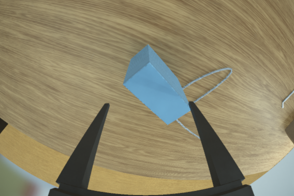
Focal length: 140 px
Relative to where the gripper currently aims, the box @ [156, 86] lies 7 mm to the right and 18 mm up.
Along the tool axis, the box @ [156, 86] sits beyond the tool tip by 8 mm.
